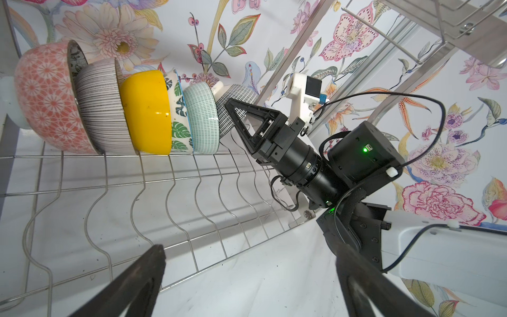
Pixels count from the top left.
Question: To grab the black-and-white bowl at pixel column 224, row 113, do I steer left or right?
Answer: left

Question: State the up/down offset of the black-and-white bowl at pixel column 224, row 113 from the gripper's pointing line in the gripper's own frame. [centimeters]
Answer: up by 2.3 cm

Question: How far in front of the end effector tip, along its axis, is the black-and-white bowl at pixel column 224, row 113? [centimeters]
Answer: 18.7 cm

